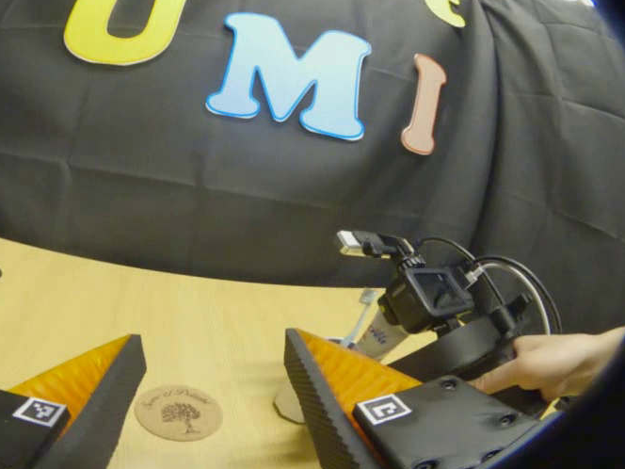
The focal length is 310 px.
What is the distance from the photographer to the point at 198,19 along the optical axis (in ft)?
1.61

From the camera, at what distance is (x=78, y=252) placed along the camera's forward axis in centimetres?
55.8

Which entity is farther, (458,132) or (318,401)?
(458,132)

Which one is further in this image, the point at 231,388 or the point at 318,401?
the point at 231,388

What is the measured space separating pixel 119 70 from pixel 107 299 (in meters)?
0.56

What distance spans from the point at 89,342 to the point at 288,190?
0.56 m

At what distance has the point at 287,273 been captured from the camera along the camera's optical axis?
31.48 inches

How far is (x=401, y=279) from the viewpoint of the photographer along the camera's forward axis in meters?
0.29

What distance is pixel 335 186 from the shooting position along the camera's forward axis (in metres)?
0.77

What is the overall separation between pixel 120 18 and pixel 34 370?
0.81m

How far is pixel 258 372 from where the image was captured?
39.3cm

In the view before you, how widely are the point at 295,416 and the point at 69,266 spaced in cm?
51.2

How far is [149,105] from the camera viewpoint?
52.1 cm

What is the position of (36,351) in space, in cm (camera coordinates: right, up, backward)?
(-32.4, -19.2, -23.6)

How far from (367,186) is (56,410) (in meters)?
0.82

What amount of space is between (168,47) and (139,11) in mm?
146

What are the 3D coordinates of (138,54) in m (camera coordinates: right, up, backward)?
(-0.357, 0.462, -0.476)

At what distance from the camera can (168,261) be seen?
65.9cm

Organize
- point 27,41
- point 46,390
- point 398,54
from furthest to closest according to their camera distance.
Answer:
point 398,54 → point 27,41 → point 46,390

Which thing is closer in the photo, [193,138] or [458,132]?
[193,138]

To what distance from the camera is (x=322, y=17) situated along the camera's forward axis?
0.60 m

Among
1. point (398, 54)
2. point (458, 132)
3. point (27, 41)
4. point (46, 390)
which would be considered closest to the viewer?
point (46, 390)

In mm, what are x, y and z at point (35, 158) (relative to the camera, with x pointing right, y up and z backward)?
(-607, 184, -440)
